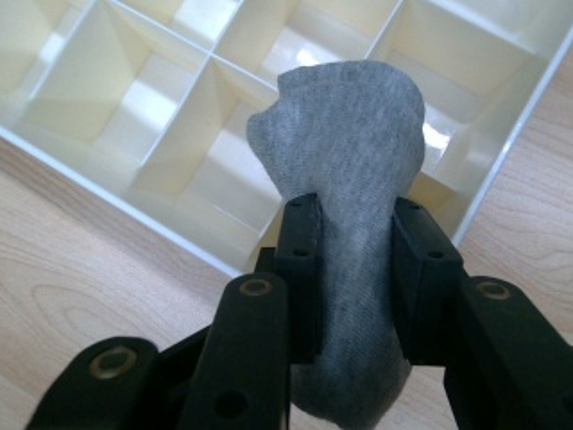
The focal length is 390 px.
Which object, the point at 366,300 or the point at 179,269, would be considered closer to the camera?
the point at 366,300

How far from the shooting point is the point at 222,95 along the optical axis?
193 millimetres

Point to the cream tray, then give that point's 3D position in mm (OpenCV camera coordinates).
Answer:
(529,111), at (76, -32, 116)

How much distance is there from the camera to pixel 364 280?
0.282ft

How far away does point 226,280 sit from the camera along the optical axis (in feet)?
0.674

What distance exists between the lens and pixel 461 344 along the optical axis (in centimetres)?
6.8

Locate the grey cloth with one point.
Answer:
(348, 162)

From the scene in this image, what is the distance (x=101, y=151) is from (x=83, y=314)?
0.286ft

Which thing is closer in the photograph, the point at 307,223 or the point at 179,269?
the point at 307,223

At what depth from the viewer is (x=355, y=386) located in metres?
0.083

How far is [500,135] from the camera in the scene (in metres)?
0.126

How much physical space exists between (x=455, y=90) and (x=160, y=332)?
19.8 centimetres

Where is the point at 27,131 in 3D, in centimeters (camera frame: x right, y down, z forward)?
(-10.0, -3.3, 16.0)

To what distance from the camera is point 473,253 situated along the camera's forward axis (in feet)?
0.618

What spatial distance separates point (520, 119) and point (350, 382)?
9.5 centimetres

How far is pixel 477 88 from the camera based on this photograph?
0.189 metres

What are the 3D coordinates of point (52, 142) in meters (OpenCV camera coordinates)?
(-0.095, -0.030, 0.167)

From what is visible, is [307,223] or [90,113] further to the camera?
[90,113]

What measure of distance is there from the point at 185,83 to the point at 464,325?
19.6 cm
